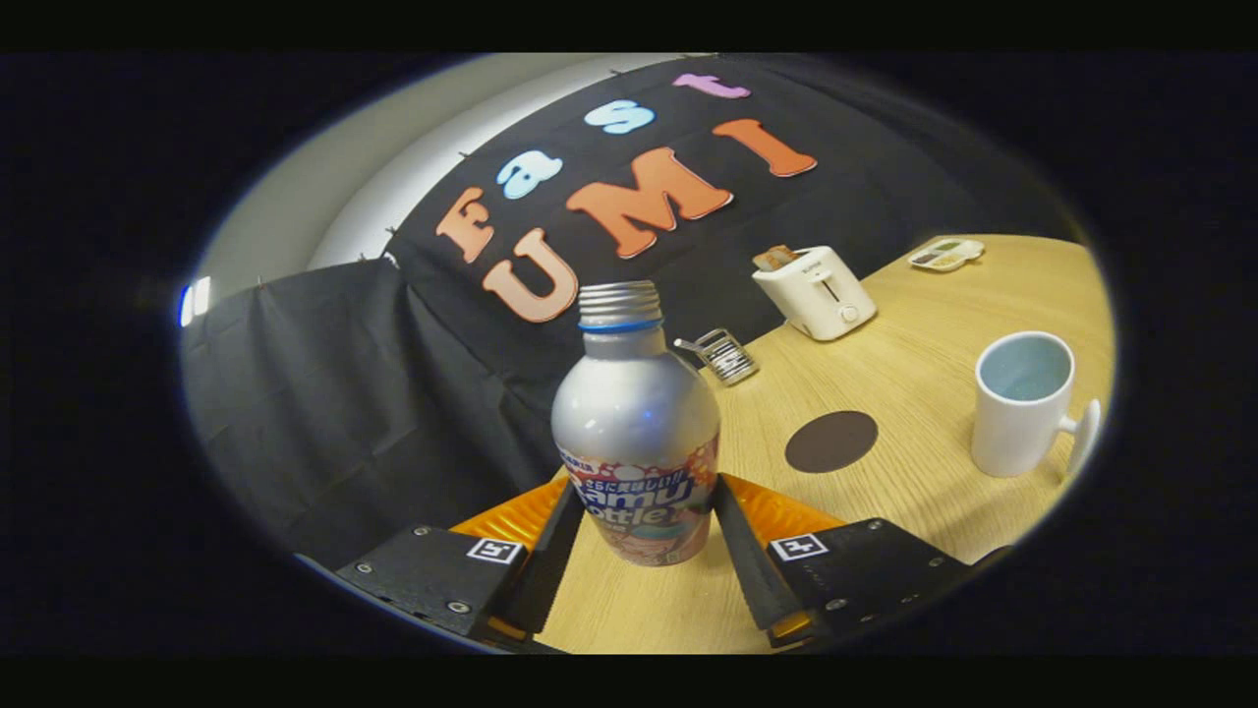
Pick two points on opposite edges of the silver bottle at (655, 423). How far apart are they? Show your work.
Real size: about 6.2 cm
Opposite edges: (551, 423), (719, 423)
Size in pixels = 719 - 551 = 168 px
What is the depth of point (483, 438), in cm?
111.6
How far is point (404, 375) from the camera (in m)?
0.955
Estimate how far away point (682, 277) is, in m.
0.839
